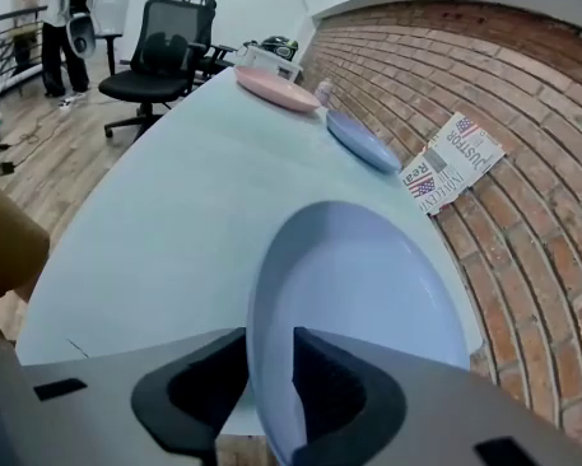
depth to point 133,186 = 0.13 metres
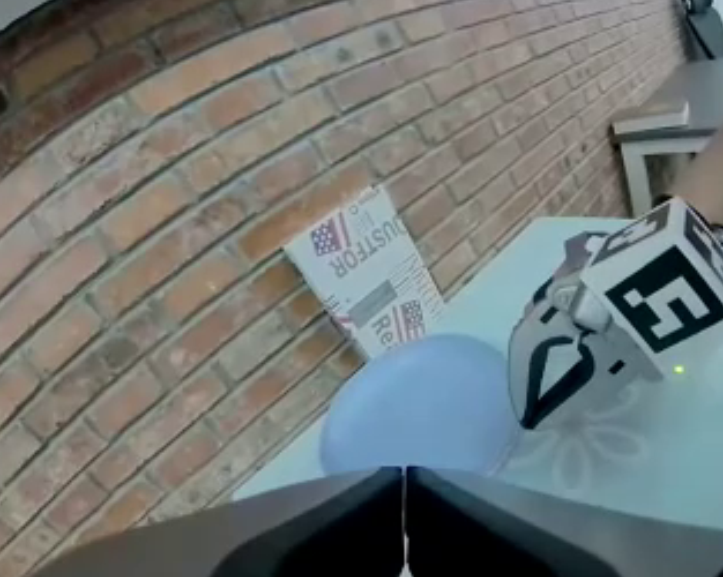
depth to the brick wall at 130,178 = 0.40 metres
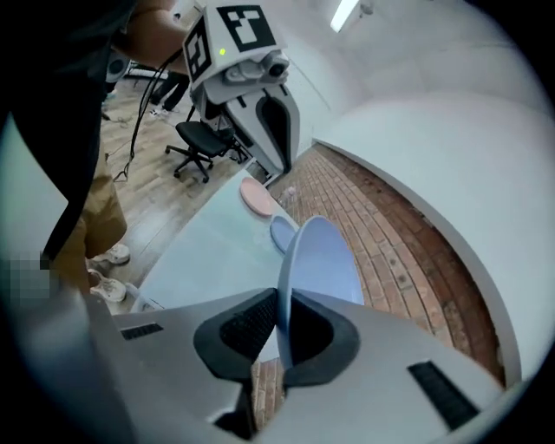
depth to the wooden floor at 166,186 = 1.01 metres
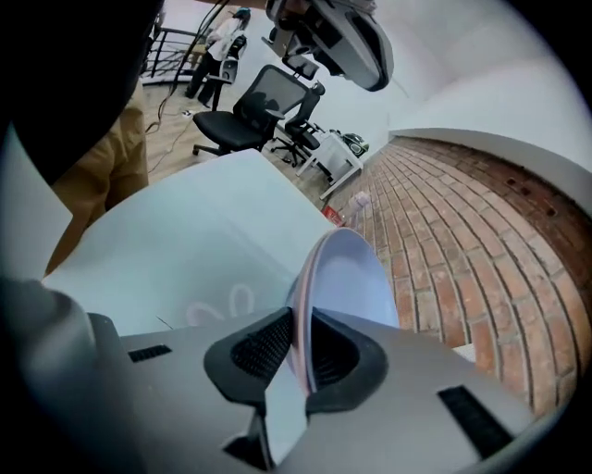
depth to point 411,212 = 0.54 metres
